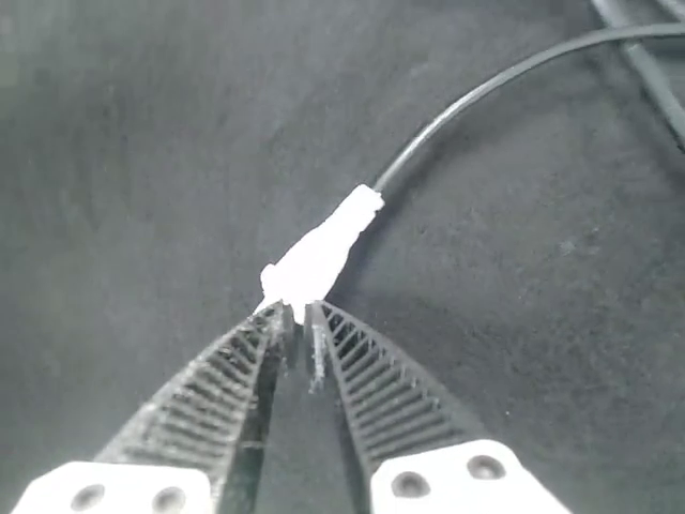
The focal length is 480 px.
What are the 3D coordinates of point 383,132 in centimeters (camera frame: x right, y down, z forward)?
(1.4, -3.5, 14.3)

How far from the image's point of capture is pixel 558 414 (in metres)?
0.148

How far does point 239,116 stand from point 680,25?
0.441 feet

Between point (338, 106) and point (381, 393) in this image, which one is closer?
point (381, 393)

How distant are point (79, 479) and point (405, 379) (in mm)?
60

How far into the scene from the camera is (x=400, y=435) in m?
0.088

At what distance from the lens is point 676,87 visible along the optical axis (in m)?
0.145

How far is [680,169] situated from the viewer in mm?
146

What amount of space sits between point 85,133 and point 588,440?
175 millimetres

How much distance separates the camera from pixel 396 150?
144 mm

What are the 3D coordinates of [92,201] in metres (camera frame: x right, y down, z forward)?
(-0.071, -0.014, 0.142)

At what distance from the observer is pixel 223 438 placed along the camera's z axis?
0.280ft

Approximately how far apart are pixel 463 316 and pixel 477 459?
68mm

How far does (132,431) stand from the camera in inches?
3.41

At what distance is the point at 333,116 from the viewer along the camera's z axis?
143 millimetres

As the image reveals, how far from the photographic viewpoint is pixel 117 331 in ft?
0.472

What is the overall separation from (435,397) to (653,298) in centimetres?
9.4

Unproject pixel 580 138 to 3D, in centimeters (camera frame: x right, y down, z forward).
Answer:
(7.2, -3.3, 14.5)

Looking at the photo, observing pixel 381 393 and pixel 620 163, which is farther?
pixel 620 163

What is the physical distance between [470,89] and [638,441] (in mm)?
118
